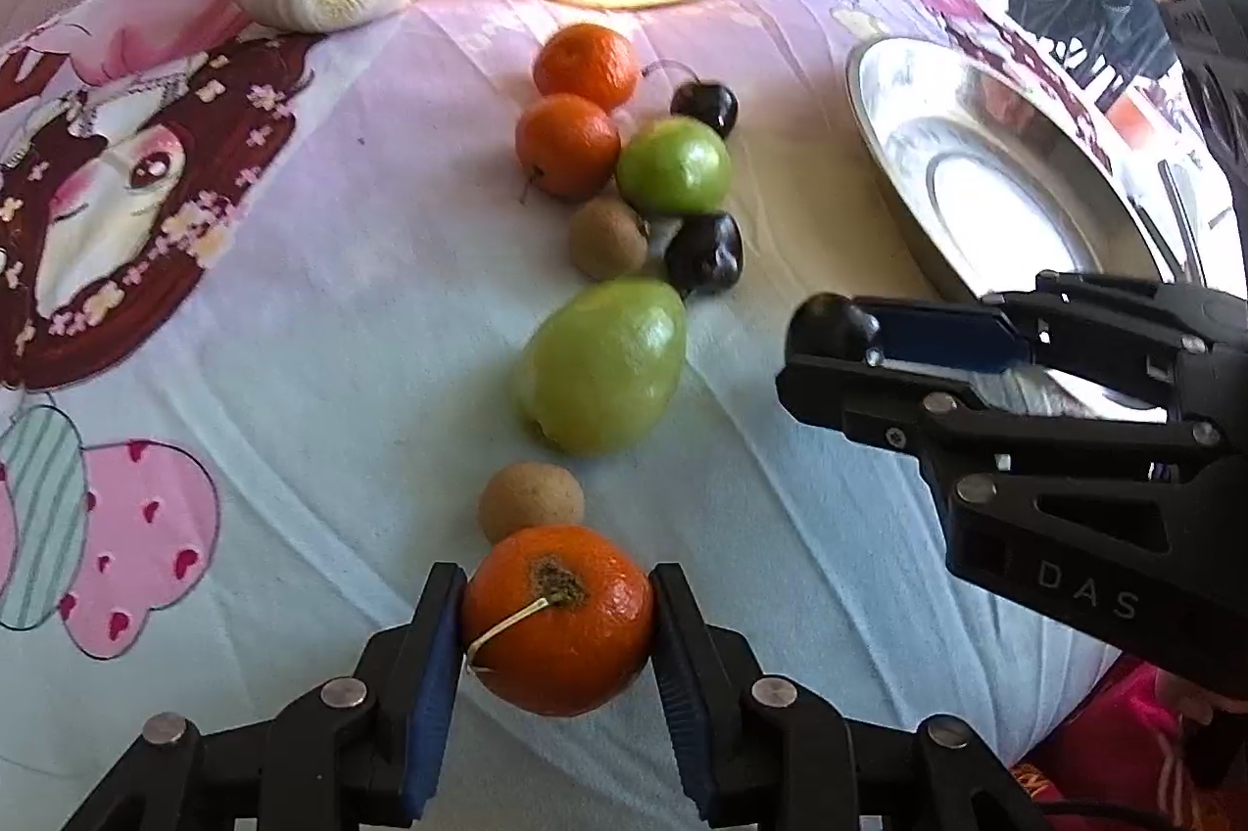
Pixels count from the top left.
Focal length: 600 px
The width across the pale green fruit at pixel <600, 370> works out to 0.036 metres.
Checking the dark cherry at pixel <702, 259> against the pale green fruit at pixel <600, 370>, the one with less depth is the pale green fruit.
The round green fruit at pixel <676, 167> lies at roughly 0.168 metres from the camera.
